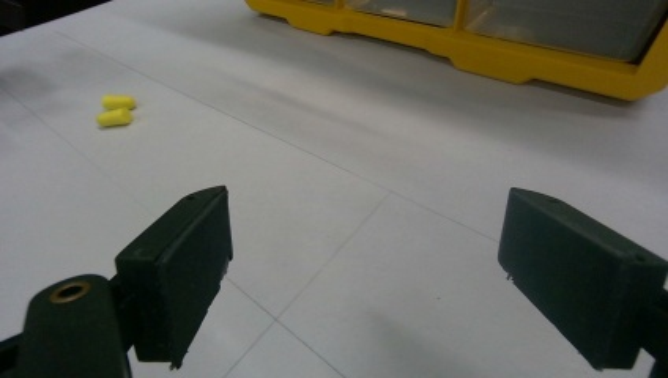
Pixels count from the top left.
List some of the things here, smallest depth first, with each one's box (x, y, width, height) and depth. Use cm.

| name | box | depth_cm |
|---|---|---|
| yellow storage organizer | [246, 0, 422, 101] | 22.1 |
| yellow foam earplug | [96, 109, 38, 19] | 26.4 |
| yellow foam earplug | [102, 94, 33, 16] | 27.9 |

